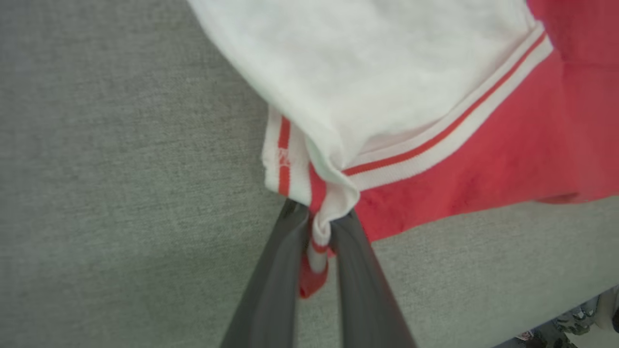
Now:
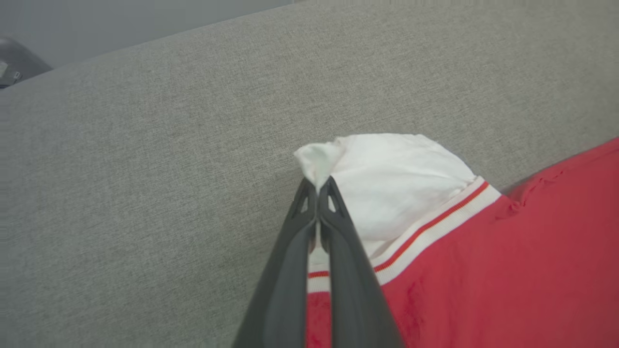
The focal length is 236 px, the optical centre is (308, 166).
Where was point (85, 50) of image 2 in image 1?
out of view
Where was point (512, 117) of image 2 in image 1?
out of view
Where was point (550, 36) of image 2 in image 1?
out of view
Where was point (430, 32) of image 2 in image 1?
out of view
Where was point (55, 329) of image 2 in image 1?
out of view
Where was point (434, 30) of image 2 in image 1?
out of view
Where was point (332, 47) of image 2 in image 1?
out of view
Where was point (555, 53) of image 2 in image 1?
out of view
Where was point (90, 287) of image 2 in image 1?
out of view
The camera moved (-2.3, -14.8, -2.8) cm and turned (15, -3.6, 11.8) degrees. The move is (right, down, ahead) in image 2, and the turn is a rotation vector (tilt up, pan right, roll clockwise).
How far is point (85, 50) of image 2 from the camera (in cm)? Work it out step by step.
Match in image 1: out of view, so can't triangulate
Estimated depth: about 39.9 cm
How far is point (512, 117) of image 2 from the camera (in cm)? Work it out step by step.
Match in image 1: out of view, so can't triangulate
Estimated depth: about 19.7 cm
